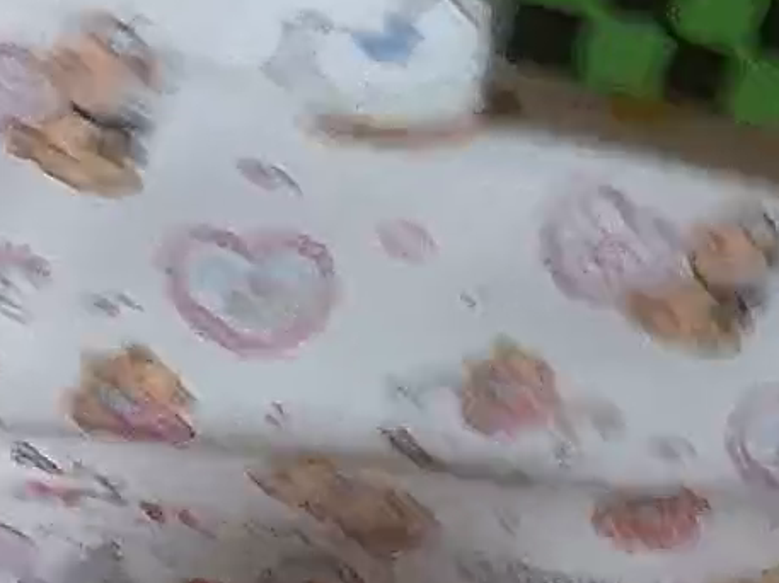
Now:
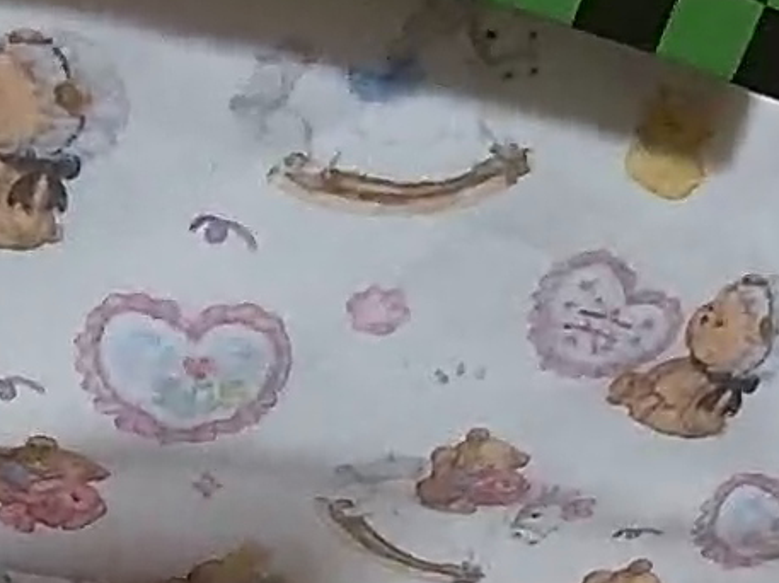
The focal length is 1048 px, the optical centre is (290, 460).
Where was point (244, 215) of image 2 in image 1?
out of view
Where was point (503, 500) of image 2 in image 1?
out of view
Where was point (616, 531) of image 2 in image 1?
out of view
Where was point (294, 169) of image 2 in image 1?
out of view
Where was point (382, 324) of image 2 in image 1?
out of view
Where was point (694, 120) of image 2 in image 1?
out of view
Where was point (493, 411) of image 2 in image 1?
out of view
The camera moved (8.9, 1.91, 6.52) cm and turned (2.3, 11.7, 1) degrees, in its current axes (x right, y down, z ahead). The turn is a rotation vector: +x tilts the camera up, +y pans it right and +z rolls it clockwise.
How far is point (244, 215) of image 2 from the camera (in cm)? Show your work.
In image 1: out of view, so can't triangulate
Depth by eye ≈ 16.3 cm
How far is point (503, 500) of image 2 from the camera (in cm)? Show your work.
In image 1: out of view, so can't triangulate
Depth by eye ≈ 20.6 cm
